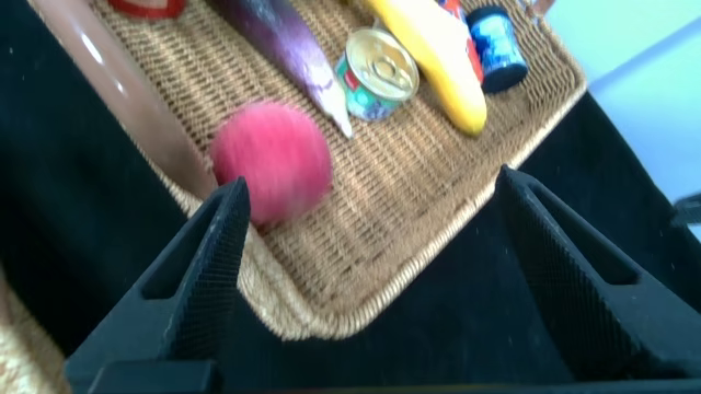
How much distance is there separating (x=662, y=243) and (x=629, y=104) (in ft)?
0.592

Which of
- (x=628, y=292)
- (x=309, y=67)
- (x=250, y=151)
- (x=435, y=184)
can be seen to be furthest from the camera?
(x=435, y=184)

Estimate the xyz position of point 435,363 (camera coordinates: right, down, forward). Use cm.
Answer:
(6.4, 11.7, 24.5)

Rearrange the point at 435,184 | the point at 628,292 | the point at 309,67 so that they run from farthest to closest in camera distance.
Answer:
the point at 435,184 → the point at 309,67 → the point at 628,292

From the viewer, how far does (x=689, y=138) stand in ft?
1.419

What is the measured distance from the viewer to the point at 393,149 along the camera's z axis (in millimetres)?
288

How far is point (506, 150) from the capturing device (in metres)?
0.280

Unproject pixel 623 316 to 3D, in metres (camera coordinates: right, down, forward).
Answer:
(0.055, 0.024, 0.069)

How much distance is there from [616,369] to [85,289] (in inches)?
8.31

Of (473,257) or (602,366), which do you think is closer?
(602,366)

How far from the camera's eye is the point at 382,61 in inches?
9.69

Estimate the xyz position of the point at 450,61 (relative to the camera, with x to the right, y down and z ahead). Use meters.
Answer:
(0.083, -0.103, 0.272)

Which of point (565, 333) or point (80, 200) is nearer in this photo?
point (565, 333)

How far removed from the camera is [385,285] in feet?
0.579

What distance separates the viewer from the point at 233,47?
23.9 cm

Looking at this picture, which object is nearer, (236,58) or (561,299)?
(561,299)

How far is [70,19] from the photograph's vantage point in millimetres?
101

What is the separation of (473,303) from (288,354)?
153 millimetres

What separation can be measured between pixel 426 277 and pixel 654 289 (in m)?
0.194

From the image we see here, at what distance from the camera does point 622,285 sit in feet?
0.251

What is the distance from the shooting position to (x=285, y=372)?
0.203 metres

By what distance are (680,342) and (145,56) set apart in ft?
0.829

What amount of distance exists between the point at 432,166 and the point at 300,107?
122 mm
